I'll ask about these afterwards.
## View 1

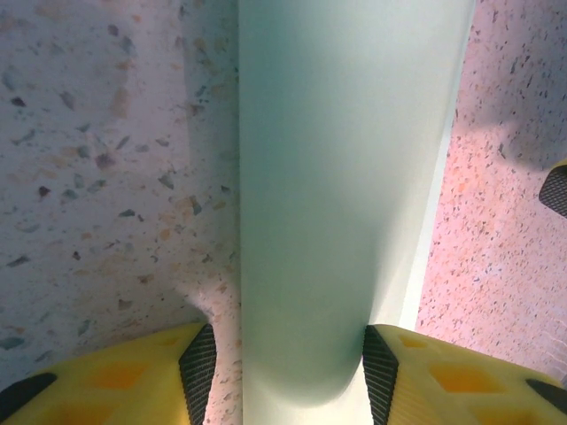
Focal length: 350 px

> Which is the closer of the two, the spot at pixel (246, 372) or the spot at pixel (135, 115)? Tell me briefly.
The spot at pixel (135, 115), I think.
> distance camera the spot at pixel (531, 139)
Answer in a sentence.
It's about 15.6 centimeters away.
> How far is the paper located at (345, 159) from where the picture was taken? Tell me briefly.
About 8.5 centimeters from the camera.
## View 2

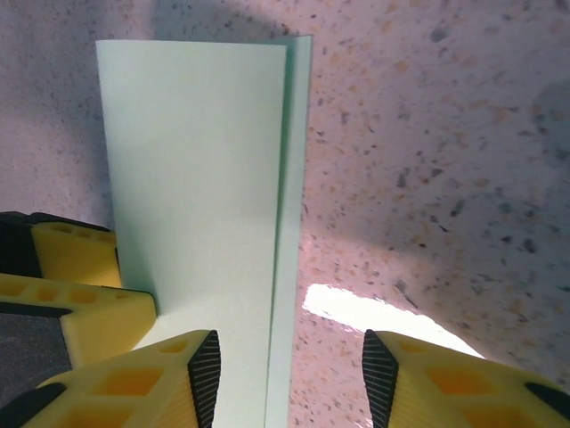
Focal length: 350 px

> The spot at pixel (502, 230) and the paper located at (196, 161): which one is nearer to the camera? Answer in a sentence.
It's the spot at pixel (502, 230).
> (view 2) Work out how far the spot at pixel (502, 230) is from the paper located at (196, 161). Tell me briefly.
Looks like 10.1 centimeters.
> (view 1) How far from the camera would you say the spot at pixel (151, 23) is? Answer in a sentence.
I'd say 6.3 centimeters.
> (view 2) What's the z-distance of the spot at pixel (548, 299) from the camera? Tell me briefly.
Looks like 8.1 centimeters.
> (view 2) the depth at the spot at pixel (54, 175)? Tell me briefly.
Maybe 26.8 centimeters.
